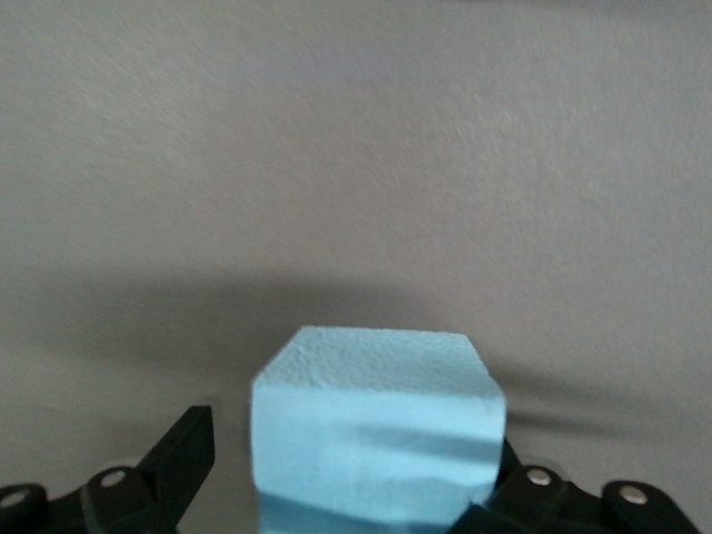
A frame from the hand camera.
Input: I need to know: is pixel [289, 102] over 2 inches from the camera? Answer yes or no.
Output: yes
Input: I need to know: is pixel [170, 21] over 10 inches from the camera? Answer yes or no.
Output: no
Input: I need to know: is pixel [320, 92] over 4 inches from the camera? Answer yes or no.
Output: yes
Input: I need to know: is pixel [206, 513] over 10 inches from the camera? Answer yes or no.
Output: no
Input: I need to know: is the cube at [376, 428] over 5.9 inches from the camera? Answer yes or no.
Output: no
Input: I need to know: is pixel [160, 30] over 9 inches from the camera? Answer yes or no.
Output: no
